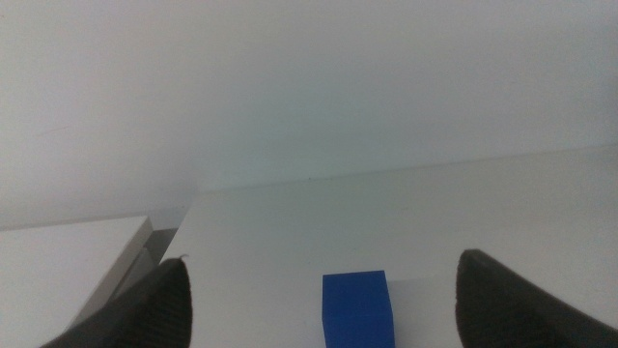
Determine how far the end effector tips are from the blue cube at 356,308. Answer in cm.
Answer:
21.2
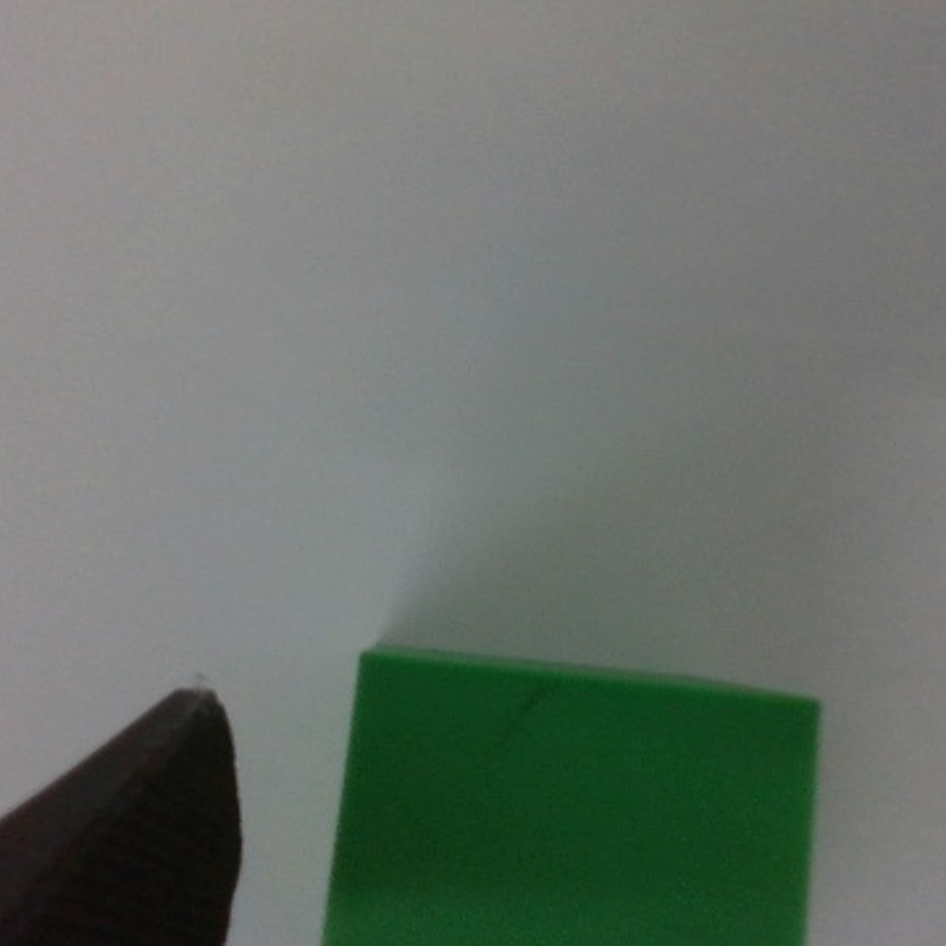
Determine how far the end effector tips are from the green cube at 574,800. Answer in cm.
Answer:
1.7
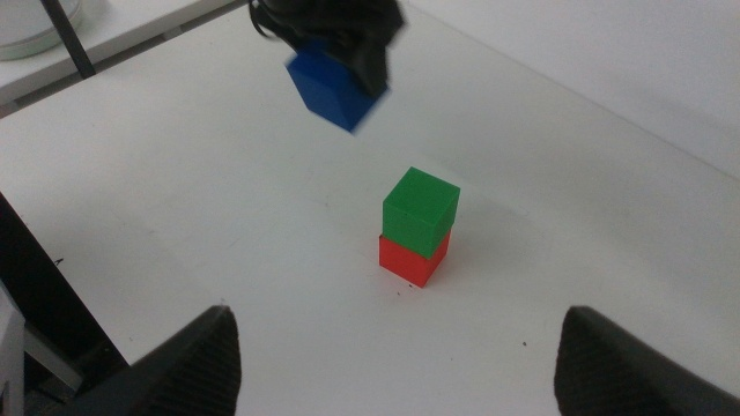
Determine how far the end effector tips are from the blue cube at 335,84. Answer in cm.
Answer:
26.8
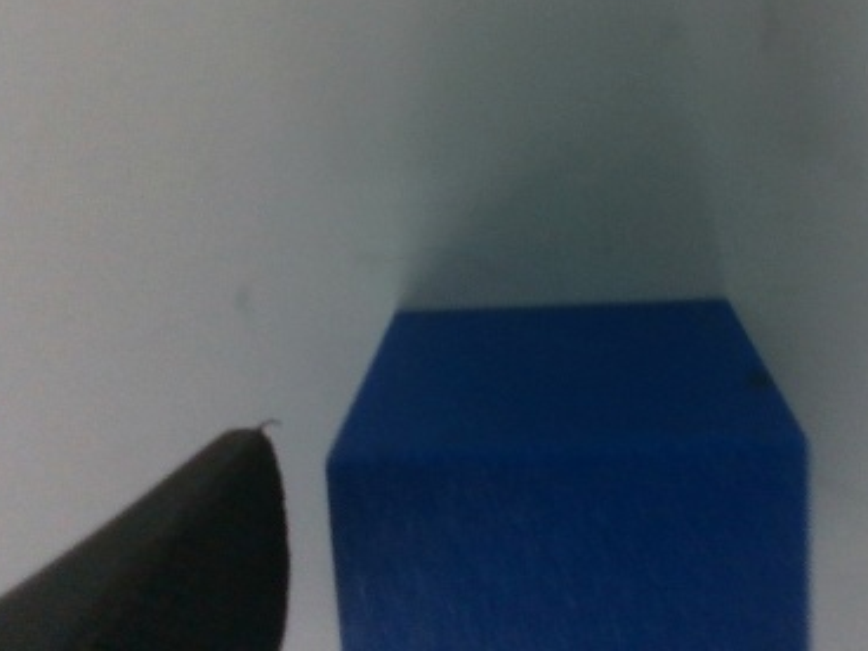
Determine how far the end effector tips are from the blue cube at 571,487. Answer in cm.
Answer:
0.8
